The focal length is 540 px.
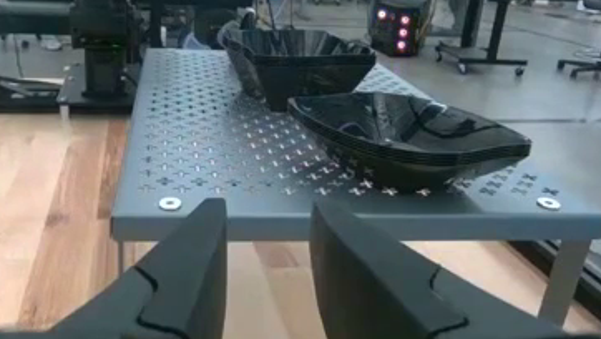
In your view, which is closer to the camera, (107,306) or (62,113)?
(107,306)

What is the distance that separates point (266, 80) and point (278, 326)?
6.35 inches

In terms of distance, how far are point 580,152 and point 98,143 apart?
3464mm

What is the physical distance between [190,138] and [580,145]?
3757 mm

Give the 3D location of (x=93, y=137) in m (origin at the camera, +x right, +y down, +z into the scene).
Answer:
(-0.254, -0.039, 0.632)

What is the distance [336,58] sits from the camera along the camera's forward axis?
0.345 m

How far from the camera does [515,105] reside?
4.198 meters

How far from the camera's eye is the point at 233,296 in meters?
0.387

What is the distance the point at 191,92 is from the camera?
370 mm

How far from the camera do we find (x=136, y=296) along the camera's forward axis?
6.5 cm

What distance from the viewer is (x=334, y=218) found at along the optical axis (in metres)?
0.098

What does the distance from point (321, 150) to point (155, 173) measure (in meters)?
0.089

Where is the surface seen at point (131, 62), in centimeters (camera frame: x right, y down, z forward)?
(-23.9, -15.1, 73.0)

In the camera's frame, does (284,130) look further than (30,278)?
No

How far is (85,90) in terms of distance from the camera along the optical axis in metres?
0.707

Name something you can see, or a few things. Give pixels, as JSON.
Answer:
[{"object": "black mini shaped plates", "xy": [409, 138]}]

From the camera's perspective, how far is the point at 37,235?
1.383ft

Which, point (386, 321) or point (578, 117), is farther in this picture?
point (578, 117)
